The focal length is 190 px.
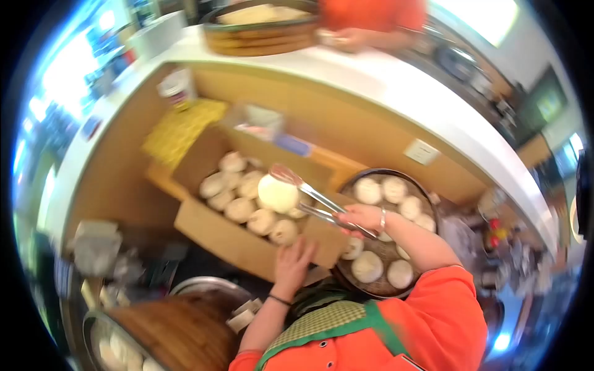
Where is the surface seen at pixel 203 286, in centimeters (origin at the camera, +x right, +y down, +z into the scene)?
(-38.4, 36.6, 59.7)

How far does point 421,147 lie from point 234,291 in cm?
79.9

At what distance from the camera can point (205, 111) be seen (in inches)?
22.95

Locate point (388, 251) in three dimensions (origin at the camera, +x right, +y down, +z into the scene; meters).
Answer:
(0.272, 0.189, 0.537)

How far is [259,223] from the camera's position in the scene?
0.539 meters

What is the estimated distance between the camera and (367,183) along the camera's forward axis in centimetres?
57.9

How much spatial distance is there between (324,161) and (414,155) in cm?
32.4

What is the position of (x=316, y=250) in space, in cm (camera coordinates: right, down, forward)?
(3.3, 14.5, 45.1)

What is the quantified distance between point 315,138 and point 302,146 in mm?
53

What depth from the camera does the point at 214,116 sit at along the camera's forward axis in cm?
58.7

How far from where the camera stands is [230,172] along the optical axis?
1.893ft

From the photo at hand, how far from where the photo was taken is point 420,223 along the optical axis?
530mm

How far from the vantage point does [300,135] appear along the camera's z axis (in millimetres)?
676

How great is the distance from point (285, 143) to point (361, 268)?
18.54 inches

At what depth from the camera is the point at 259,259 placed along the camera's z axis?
1.517 ft

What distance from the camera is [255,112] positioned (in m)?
0.606
